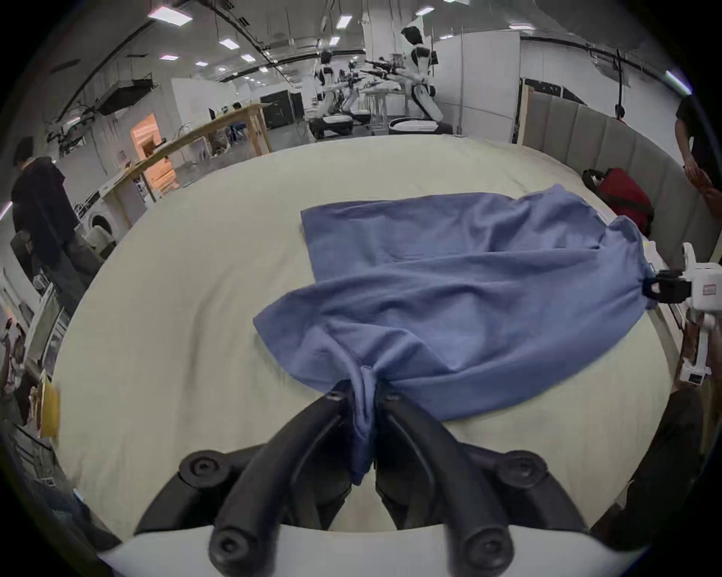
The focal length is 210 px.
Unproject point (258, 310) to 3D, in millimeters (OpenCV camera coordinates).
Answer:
(-101, 21, 195)

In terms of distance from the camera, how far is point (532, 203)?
0.28 m

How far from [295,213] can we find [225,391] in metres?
0.28

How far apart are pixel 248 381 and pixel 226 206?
429 millimetres

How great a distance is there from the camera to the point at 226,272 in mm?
243

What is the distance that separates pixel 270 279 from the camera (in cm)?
22.5

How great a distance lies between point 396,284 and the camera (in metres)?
0.20

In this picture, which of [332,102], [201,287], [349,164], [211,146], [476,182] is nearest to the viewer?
[201,287]

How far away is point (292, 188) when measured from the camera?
1.330ft

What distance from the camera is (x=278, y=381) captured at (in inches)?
5.87

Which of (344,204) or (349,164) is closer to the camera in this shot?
(344,204)

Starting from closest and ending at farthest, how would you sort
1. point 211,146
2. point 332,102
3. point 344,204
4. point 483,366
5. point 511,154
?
point 483,366 → point 344,204 → point 511,154 → point 332,102 → point 211,146

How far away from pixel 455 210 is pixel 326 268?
0.653 ft

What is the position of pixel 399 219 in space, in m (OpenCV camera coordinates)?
(0.051, -0.093, 0.271)

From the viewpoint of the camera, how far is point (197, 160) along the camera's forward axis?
4.25 metres

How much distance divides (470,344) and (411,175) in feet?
1.20

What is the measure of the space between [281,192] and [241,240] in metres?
0.17

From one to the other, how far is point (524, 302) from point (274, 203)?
42.5 centimetres

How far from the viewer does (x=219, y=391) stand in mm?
143

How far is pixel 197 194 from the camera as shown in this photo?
1.845 ft

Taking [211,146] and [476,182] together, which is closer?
[476,182]

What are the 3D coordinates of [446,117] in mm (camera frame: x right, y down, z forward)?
(1377, -2782, 2547)

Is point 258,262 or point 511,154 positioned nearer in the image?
point 258,262
